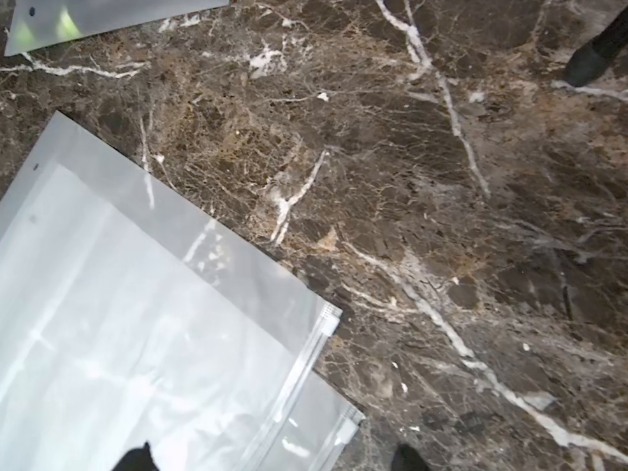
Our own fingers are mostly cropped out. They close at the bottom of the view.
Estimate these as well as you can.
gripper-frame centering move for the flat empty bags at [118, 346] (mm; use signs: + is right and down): (-107, 130)
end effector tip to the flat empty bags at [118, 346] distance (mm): 249
